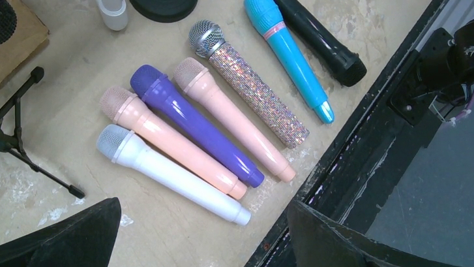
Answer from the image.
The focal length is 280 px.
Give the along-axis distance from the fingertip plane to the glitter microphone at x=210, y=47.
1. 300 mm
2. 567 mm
1
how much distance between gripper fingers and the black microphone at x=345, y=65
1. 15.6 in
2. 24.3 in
1
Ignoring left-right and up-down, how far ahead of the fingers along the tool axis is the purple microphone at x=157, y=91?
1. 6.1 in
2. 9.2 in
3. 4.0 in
2
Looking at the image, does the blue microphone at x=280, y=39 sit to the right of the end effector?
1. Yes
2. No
1
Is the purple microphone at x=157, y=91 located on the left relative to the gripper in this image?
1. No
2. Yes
2
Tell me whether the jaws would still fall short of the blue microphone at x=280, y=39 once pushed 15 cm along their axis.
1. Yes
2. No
1
